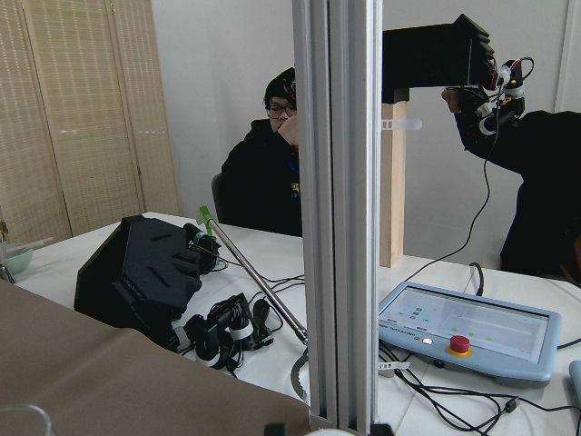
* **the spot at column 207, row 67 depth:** 111.1 in.
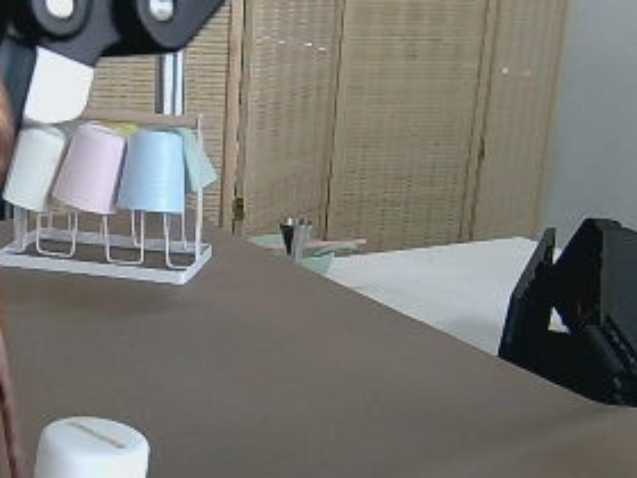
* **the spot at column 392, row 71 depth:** 95.5 in.
